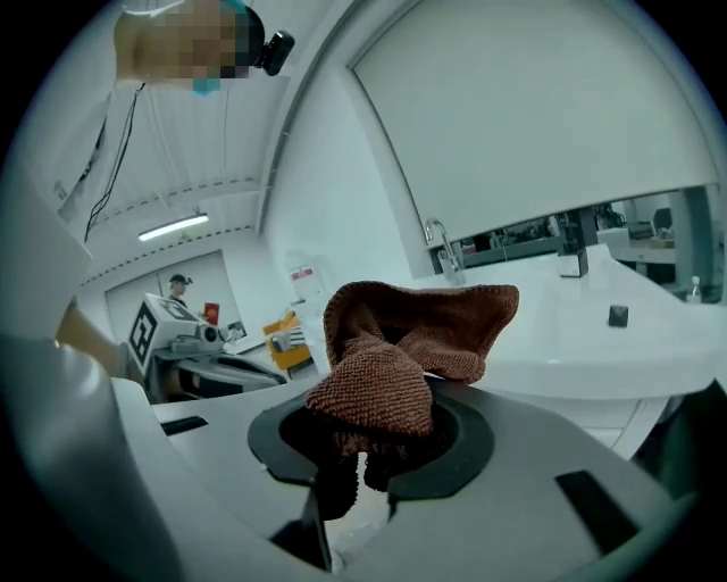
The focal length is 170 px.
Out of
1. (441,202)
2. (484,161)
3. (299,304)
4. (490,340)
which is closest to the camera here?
(490,340)

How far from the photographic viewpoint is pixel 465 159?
600mm

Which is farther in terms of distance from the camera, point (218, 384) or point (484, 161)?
point (484, 161)

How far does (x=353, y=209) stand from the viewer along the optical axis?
105.6 cm

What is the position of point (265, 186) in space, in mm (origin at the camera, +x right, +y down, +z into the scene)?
(-1508, -1492, 2101)

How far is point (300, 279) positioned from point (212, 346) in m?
1.41

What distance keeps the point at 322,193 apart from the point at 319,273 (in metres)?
0.70

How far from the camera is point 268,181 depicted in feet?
6.72

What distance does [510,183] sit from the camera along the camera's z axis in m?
0.50

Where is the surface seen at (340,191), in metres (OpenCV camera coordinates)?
(-0.191, -0.673, 1.098)

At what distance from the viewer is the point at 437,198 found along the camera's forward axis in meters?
0.76

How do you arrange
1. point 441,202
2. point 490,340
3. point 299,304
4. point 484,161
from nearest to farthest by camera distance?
point 490,340
point 484,161
point 441,202
point 299,304

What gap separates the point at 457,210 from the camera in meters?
0.71

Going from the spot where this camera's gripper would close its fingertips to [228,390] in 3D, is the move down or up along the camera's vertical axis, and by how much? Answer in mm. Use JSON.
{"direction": "down", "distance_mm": 30}

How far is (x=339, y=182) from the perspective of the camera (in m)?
1.08

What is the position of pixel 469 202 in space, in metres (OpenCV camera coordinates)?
(0.456, -0.381, 0.656)

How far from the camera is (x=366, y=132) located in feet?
2.67

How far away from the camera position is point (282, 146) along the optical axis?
1.58 meters

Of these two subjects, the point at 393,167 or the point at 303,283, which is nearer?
the point at 393,167

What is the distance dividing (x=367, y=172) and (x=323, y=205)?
0.54 meters

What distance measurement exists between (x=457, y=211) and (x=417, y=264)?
0.33 meters

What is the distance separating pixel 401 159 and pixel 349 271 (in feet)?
2.69

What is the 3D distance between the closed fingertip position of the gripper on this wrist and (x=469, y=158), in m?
0.91

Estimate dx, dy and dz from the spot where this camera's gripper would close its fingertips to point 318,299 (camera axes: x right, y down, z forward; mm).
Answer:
(-429, 48, 1389)

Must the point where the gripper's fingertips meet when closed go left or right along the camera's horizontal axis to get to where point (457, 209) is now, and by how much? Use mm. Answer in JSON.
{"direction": "right", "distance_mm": 425}

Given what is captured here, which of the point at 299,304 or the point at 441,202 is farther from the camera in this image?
the point at 299,304

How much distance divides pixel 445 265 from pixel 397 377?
0.62m
